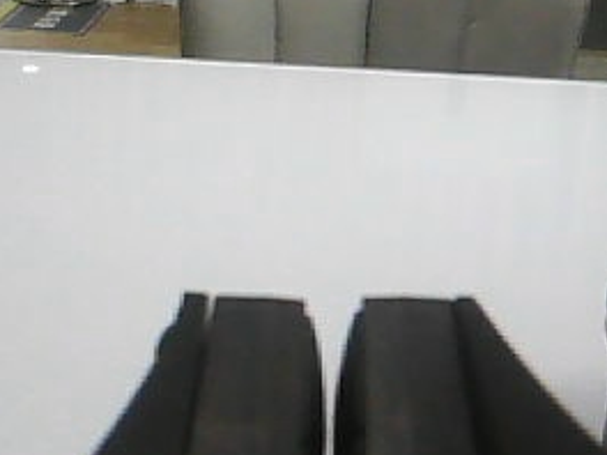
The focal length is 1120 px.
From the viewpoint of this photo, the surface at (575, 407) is 49.0 cm away.
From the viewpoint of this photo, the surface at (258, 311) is 10.7 cm away.
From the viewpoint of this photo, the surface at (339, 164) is 72.0 cm away.
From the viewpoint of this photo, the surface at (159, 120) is 77.3 cm away.
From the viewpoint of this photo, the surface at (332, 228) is 63.4 cm away.
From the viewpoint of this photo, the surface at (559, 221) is 65.8 cm away.
